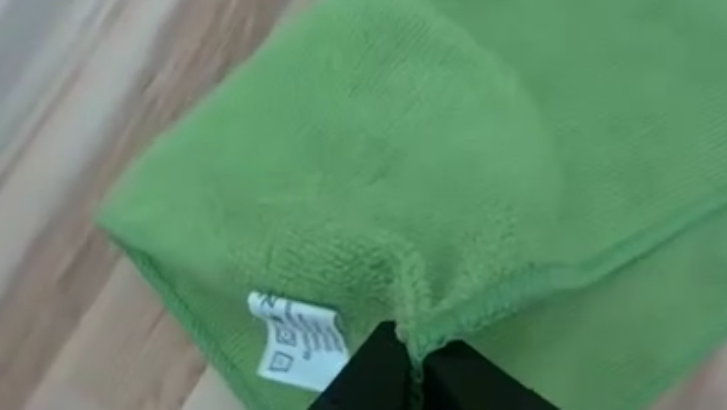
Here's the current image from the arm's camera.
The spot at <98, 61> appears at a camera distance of 205 millimeters.
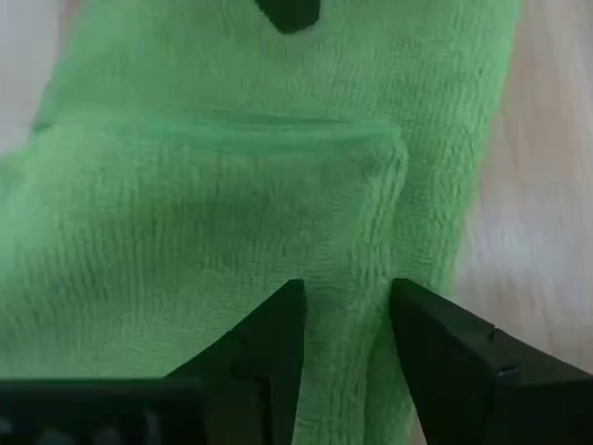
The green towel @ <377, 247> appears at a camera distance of 108 millimeters.
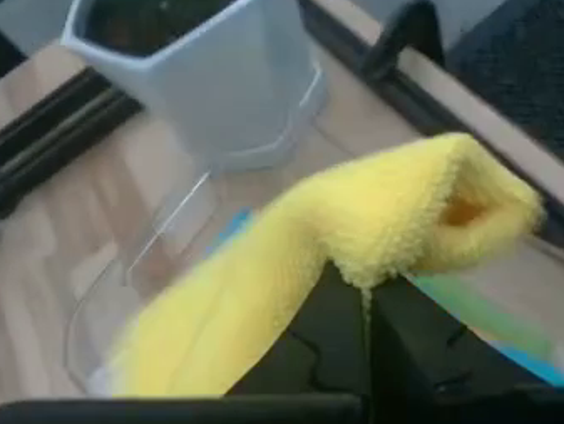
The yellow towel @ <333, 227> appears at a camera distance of 101 millimeters.
